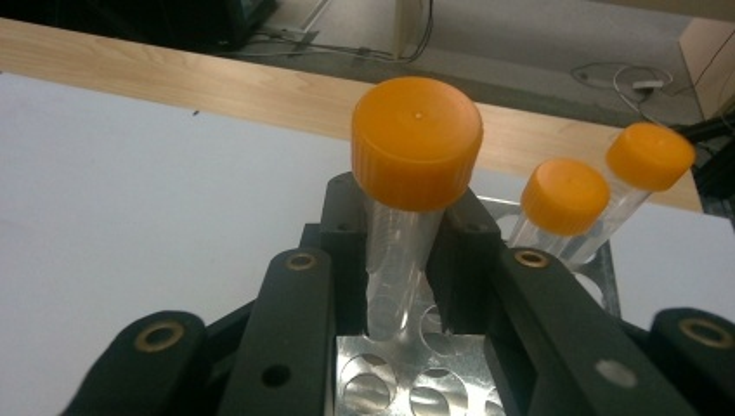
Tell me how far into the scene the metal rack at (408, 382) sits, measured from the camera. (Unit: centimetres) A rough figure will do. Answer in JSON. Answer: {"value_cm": 12}
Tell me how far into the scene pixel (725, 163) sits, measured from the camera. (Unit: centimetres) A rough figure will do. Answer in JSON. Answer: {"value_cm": 108}
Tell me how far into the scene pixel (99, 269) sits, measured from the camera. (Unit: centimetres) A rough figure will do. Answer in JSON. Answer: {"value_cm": 23}
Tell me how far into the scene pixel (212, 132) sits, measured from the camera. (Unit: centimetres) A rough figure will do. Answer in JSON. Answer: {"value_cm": 30}
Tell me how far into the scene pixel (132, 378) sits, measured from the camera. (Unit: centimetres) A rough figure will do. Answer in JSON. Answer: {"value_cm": 5}
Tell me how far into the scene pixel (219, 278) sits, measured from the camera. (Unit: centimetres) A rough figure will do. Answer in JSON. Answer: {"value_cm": 22}
